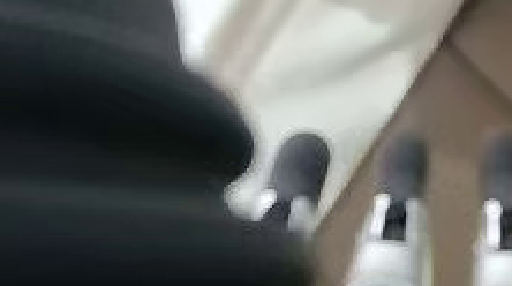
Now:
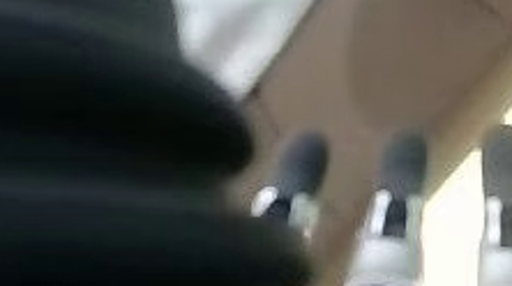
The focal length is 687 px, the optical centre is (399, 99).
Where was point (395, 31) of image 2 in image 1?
[464, 190]
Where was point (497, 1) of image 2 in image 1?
out of view
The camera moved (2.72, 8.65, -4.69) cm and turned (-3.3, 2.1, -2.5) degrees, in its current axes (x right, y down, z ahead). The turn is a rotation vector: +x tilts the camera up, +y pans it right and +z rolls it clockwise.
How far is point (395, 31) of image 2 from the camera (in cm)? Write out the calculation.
Match in image 1: (464, 190)
Lens distortion: small
Without the rotation = (464, 190) rotated by (3.3, -2.1, 2.5) degrees = (435, 152)
Parallax in y = 152 - 31 = 121 px
Pixels from centre = 152 - 99 = 53 px
Depth = (focal length × move down - pixels from centre × move ahead) / parallax = (687 × 8.65 - 53 × (-4.69)) / 121 = (5942.55 - (-248.57)) / 121 = 6191.12 / 121 = 51.2 cm
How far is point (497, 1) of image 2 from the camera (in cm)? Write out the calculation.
Match in image 1: out of view, so can't triangulate
Depth by eye ≈ 47.9 cm
